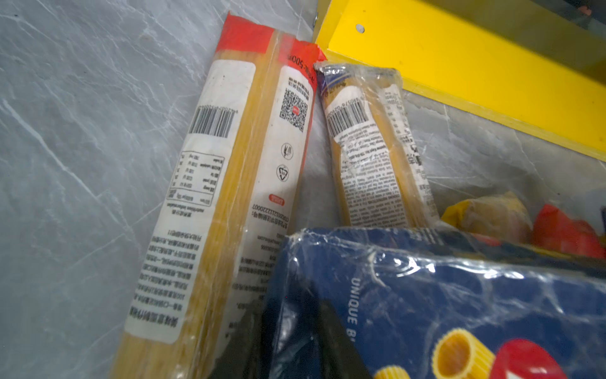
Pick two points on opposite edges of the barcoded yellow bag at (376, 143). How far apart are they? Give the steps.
Real span ~ 6.6 cm
Opposite edges: (332, 152), (412, 137)
Span in pixels = sqrt((412 - 332)**2 + (152 - 137)**2) = 81 px
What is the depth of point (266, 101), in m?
0.146
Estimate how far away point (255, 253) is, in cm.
12.8
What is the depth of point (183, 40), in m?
0.174
